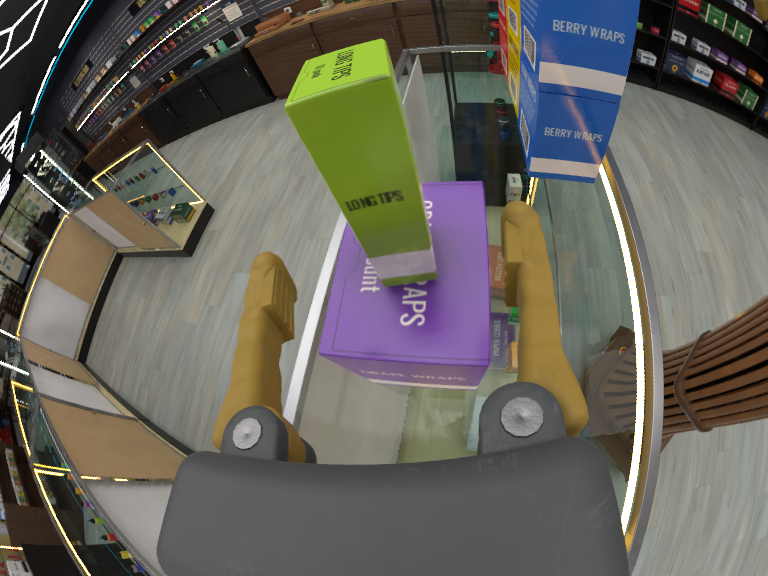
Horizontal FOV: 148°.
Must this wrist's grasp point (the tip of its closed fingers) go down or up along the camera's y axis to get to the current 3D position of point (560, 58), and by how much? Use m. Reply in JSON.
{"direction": "up", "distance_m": 0.254}

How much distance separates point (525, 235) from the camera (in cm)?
10.0

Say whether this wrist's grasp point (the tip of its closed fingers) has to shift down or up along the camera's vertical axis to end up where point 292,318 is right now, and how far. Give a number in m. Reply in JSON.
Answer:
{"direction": "down", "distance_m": 0.031}

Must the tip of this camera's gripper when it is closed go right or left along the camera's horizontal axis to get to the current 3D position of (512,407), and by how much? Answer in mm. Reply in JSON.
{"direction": "right", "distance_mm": 23}

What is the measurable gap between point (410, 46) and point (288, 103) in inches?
123.25

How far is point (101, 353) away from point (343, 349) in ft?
11.398

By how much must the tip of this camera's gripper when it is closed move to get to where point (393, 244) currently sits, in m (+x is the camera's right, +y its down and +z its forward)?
(0.003, -0.007, 0.034)

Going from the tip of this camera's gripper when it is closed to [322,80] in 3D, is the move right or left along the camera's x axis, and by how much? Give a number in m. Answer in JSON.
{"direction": "left", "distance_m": 0.025}

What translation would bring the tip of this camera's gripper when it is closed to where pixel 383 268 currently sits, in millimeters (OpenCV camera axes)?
(-3, 5, 57)

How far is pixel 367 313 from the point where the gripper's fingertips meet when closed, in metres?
0.086

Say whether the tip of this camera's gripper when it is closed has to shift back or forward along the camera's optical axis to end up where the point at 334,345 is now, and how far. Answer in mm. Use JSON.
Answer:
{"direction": "forward", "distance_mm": 73}

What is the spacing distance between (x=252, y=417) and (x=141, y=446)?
1.805 m

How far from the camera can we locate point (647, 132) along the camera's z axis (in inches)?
61.90

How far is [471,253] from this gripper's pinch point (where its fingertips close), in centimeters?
10.0

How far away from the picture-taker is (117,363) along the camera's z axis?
1884 mm

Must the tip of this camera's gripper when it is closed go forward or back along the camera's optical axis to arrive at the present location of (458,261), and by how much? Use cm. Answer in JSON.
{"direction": "forward", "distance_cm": 7.7}

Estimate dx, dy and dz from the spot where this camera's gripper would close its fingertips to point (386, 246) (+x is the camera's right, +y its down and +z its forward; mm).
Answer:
(-1, -6, 35)

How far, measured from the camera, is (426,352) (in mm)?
189

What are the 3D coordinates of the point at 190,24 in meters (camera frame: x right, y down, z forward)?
(-2.637, -3.591, 2.258)

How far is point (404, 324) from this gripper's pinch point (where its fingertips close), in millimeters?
80
